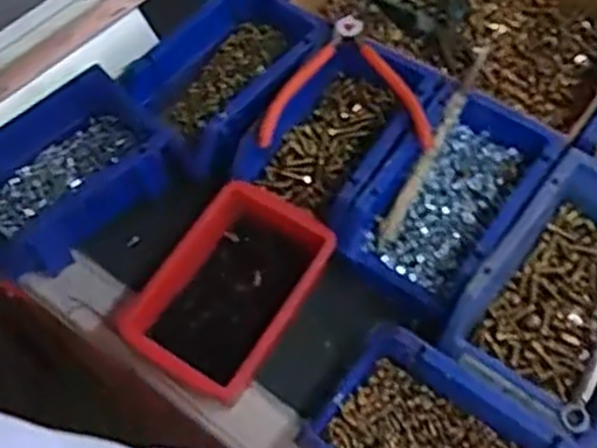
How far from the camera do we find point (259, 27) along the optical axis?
706 mm

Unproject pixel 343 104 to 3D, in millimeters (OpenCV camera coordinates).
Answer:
(38, -100, 673)

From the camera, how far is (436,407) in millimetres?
565

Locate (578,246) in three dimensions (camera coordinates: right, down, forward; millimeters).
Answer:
(211, 17, 609)

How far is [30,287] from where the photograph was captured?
2.067 feet

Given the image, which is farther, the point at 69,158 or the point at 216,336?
the point at 69,158

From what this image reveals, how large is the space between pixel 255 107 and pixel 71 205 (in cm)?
15.8

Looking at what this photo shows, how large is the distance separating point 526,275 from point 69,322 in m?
0.349

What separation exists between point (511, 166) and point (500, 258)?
106mm

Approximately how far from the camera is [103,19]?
2.194 ft

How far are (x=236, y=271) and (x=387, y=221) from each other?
12.3cm

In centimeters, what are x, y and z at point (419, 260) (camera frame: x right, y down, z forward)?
(9.0, 2.7, 60.8)

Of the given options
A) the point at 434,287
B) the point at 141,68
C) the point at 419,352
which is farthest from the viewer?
the point at 141,68

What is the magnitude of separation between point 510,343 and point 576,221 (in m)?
0.112

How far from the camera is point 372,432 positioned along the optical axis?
549 millimetres

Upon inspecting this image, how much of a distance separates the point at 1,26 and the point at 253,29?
212mm

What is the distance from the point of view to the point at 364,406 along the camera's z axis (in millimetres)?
555

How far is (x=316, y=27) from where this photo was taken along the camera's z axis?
2.182ft

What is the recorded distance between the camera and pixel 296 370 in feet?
1.997

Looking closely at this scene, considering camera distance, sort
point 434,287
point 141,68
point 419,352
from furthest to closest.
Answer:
1. point 141,68
2. point 434,287
3. point 419,352

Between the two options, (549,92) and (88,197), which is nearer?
(88,197)

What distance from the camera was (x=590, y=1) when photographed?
690mm

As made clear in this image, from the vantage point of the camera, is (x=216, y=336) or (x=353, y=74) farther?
(x=353, y=74)
